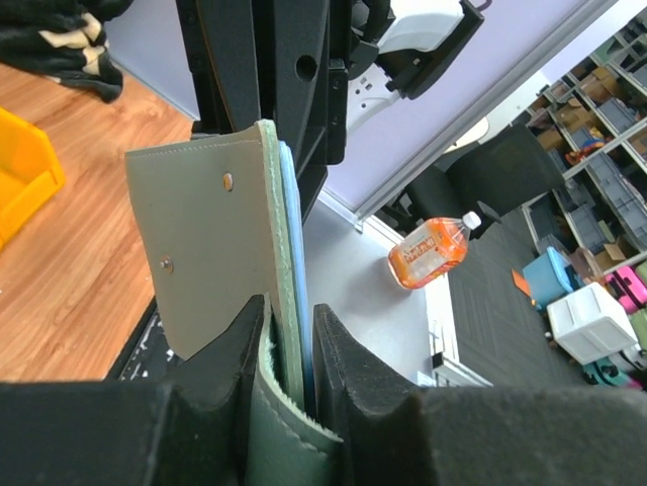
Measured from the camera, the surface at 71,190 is 55 centimetres away.
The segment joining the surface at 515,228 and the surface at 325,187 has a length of 420 centimetres.
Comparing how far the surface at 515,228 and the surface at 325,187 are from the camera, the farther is the surface at 515,228.
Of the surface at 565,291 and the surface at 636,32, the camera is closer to the surface at 565,291.
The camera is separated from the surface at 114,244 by 54 centimetres.
